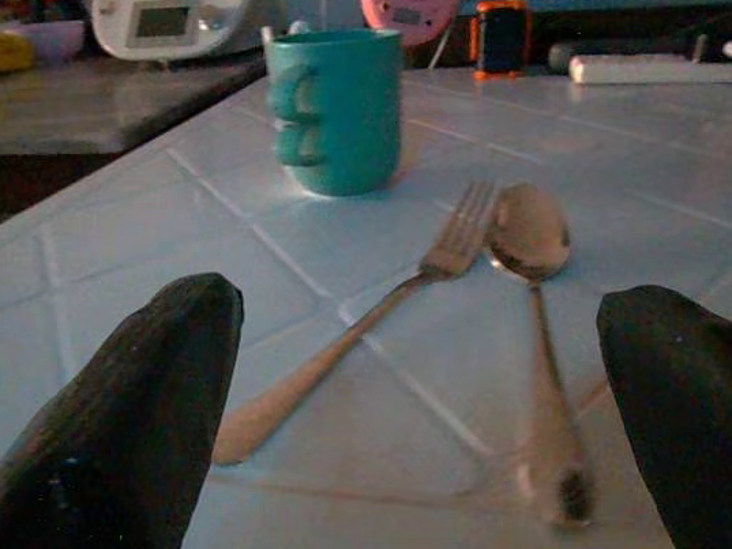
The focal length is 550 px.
(1) How far away from the viewer does the spot at (316, 217) sit?
A: 29.8 cm B: 41.9 cm C: 59.0 cm
Solution: A
(2) How far away from the viewer does the spot at (263, 387) sit?
A: 18.2 cm B: 29.3 cm
Solution: A
(3) How far away from the viewer does the spot at (27, 285) sit?
A: 49.4 cm B: 17.5 cm C: 34.9 cm D: 24.7 cm
Solution: D
(4) How far away from the viewer does the spot at (393, 378) sit?
A: 32.0 cm B: 18.3 cm
Solution: B
(5) How far away from the viewer does the spot at (581, 130) sit?
A: 78.8 cm B: 41.5 cm
Solution: B
